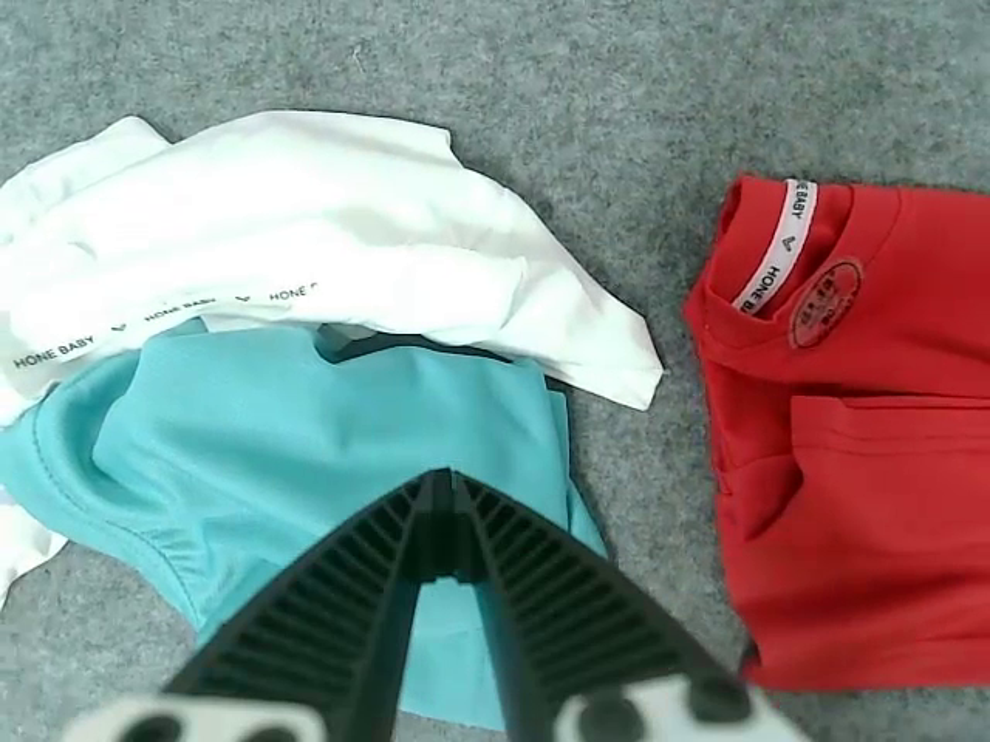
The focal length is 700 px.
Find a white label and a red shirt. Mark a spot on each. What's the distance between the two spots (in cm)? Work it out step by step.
White label: at (785, 248), depth ≈ 24.4 cm
Red shirt: at (846, 374), depth ≈ 25.4 cm
Gap in the image plane ≈ 5.1 cm
Depth gap = 25.4 - 24.4 = 1.0 cm
Distance = √(gap in the image plane² + depth gap²) = √(5.1² + 1.0²) = 5.2 cm
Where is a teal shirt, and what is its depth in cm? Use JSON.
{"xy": [197, 456], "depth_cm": 20.7}
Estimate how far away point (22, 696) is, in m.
0.286
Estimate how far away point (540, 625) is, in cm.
9.0
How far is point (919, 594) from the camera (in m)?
0.255
